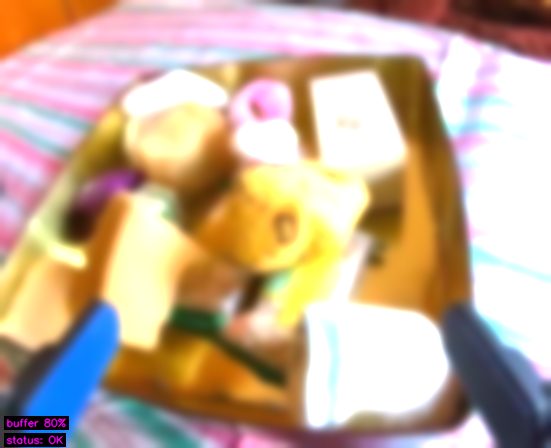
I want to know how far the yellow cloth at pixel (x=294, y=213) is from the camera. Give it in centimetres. approximately 17.7 cm
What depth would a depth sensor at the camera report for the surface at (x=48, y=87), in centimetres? approximately 51.6 cm
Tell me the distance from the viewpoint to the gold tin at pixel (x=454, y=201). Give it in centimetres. approximately 19.7 cm
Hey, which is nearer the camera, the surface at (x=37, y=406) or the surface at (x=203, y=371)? the surface at (x=37, y=406)
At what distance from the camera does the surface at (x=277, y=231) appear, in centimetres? approximately 18.0 cm
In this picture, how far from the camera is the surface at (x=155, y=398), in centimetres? approximately 20.0 cm
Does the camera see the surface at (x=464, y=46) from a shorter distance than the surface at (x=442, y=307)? nope
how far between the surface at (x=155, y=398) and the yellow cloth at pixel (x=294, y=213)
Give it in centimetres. approximately 13.3 cm
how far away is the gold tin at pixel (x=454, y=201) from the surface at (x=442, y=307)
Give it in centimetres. approximately 6.1 cm
